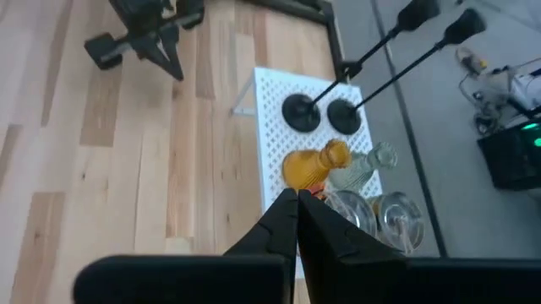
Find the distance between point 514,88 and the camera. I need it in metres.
2.779m
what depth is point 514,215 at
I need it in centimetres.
234.1cm
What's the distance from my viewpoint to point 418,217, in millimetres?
356mm
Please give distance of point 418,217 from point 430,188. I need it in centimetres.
192.5cm
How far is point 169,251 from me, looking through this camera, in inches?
16.6in
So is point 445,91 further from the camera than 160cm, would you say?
Yep
